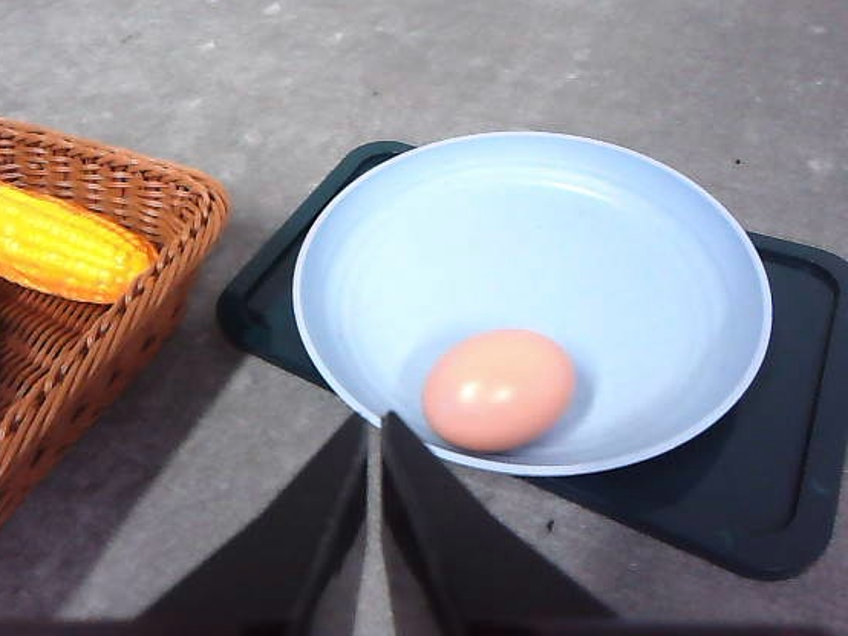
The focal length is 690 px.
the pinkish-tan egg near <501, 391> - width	5.5 centimeters
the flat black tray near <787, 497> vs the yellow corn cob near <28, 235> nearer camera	the flat black tray
